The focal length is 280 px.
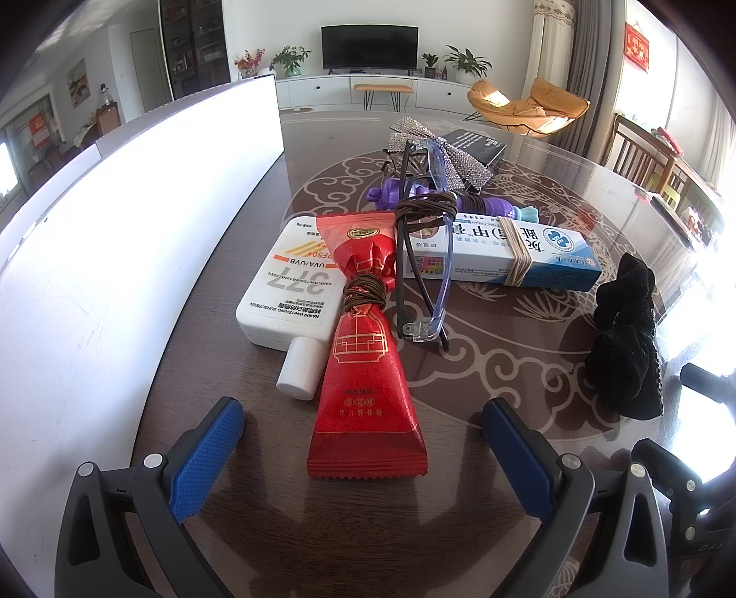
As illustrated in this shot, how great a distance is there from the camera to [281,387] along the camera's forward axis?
11.1 centimetres

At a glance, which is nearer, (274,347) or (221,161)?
(274,347)

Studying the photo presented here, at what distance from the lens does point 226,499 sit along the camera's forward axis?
9.2 centimetres

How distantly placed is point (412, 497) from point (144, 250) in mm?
169

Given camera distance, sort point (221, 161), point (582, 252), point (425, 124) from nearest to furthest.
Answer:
point (582, 252) < point (221, 161) < point (425, 124)

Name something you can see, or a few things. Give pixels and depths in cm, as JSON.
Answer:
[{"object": "purple toy", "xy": [395, 192], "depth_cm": 15.0}, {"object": "rhinestone bow", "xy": [462, 165], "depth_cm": 17.3}, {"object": "red snack packet", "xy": [365, 386], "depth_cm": 9.7}, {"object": "white sunscreen bottle", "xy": [287, 294], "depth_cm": 13.0}, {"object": "long white container", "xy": [138, 230], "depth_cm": 10.4}]

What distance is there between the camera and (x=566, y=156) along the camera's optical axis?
349mm

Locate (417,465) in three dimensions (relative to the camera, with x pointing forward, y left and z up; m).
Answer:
(0.091, -0.021, -0.053)

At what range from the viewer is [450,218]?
0.12 meters

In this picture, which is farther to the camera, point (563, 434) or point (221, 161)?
point (221, 161)

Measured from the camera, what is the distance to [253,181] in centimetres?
22.6

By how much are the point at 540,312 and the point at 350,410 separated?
0.13m

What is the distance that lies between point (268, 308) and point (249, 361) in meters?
0.03

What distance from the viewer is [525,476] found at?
69 mm

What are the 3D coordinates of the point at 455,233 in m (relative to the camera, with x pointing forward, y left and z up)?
(0.146, -0.053, 0.048)

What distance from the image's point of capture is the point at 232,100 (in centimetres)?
15.6

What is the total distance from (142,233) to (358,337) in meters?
0.12

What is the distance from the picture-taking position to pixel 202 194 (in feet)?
0.51
